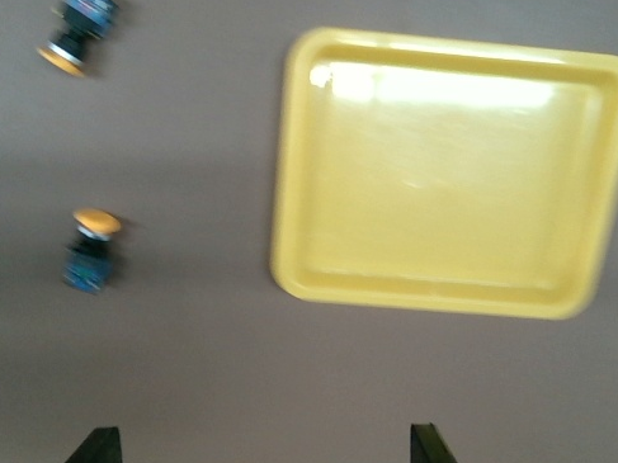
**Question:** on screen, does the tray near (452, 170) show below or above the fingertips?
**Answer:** above

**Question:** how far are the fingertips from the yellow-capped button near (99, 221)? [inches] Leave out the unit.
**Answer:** 15.7

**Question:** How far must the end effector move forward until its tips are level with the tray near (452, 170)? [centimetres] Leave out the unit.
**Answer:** 35.1

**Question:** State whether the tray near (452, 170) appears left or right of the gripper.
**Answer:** right

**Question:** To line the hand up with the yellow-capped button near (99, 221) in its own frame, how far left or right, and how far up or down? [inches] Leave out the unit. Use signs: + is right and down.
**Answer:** (-7.4, -2.1)

